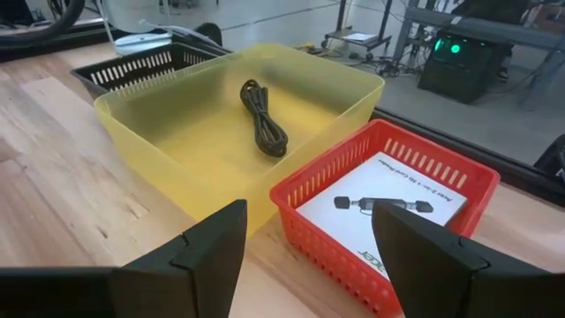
Is the red basket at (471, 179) to your left, gripper-wise? Write 1 for yes and 0 for no.
Answer:
0
Robot, how far forward along the gripper's axis is the translucent yellow plastic bin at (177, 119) from your fingertips?
Answer:
Roughly 24.0 centimeters.
left or right to line up w/ the translucent yellow plastic bin?
Answer:
Left.
